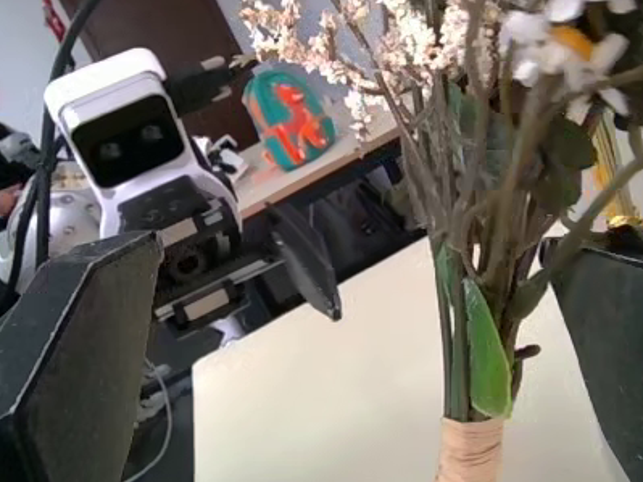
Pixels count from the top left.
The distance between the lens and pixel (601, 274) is 89 mm.
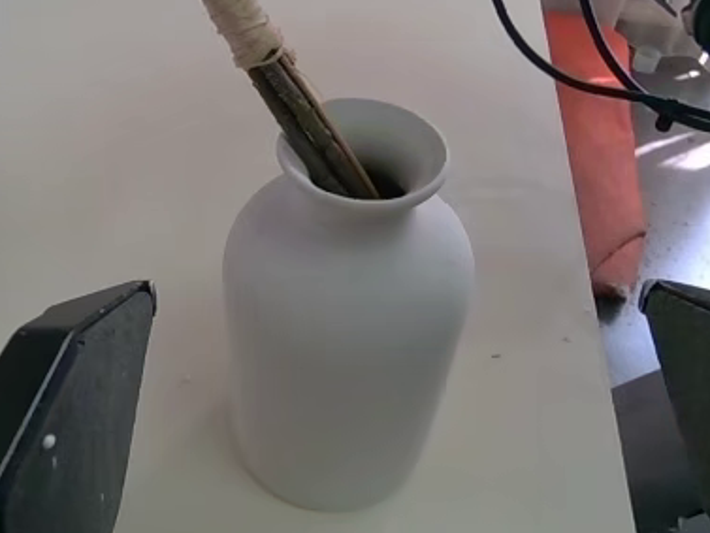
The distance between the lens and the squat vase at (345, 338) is 202 mm.
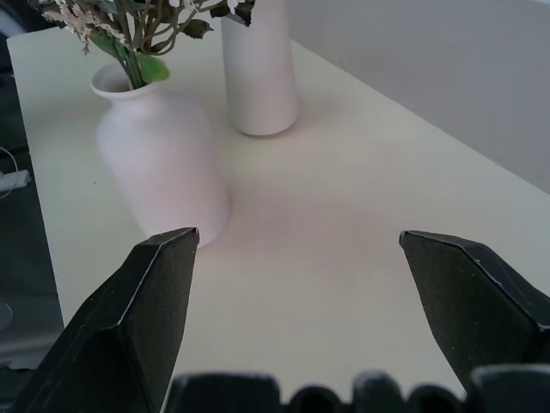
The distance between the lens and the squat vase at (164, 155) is 211 mm.
